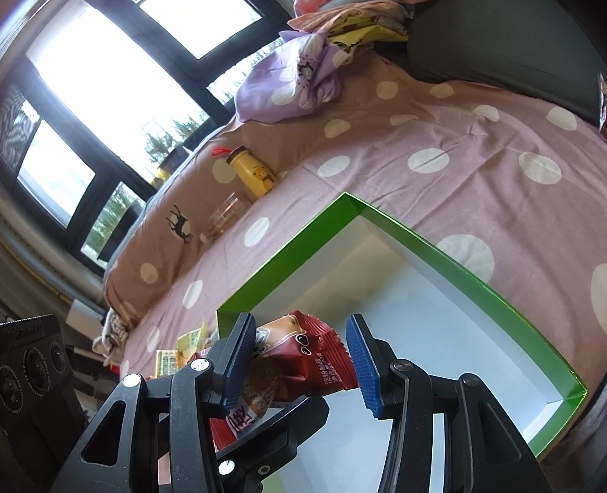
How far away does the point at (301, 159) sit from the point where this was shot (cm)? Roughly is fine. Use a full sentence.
The distance from the camera to the point at (301, 159) is 57cm.
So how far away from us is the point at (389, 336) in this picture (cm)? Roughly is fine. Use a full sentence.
The z-distance from the camera to the point at (389, 336) is 20cm.
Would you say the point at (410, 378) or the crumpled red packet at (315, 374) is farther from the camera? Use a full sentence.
Of the point at (410, 378) and the crumpled red packet at (315, 374), the camera is farther from the crumpled red packet at (315, 374).
